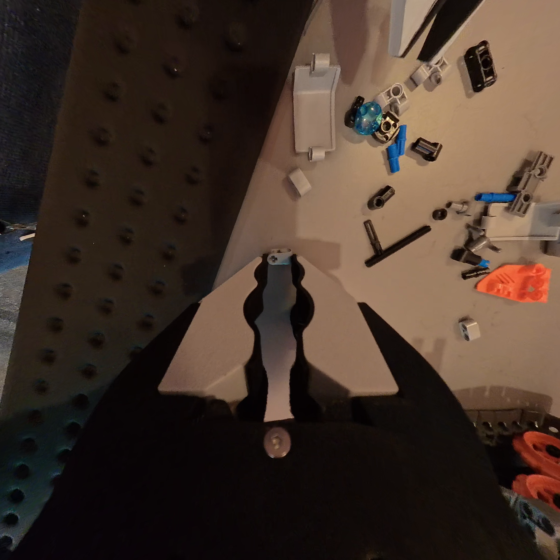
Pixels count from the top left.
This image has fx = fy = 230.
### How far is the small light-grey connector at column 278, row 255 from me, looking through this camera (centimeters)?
Around 14.6 centimeters

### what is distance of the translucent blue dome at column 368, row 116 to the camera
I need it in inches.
Around 5.2 inches

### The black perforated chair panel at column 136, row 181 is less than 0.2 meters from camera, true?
Yes

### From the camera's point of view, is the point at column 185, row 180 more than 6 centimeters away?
Yes

